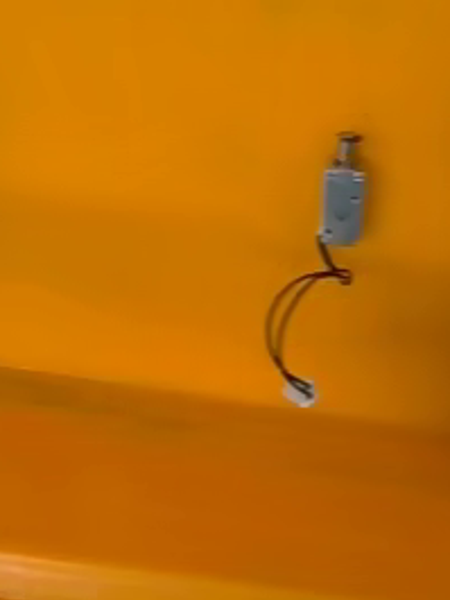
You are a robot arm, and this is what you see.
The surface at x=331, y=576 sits 21.5 cm from the camera.
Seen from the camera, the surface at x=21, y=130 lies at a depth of 23.5 cm.
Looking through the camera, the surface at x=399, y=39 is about 21.1 cm away.
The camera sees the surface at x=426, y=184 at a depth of 22.7 cm.
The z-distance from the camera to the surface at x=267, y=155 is 23.0 cm.
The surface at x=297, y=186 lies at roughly 23.2 cm from the camera.
